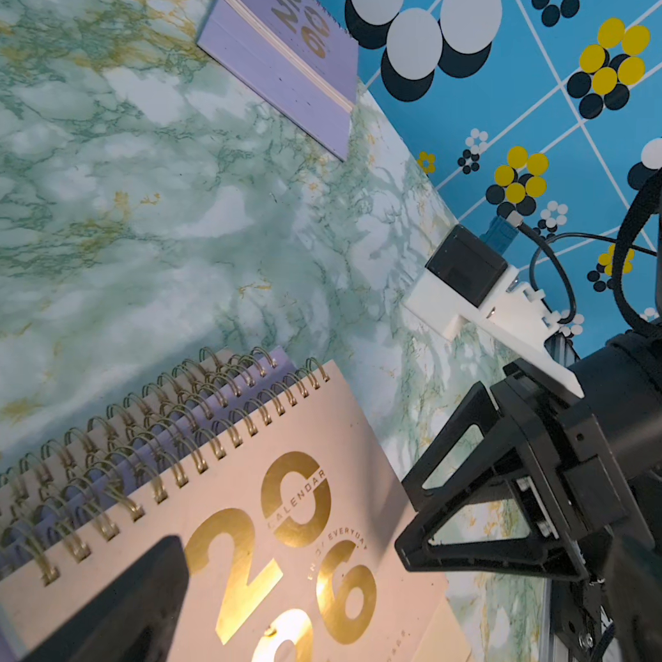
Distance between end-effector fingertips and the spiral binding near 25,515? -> Around 136 mm
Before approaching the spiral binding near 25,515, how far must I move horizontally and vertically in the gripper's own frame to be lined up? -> Left by 125 mm and down by 36 mm
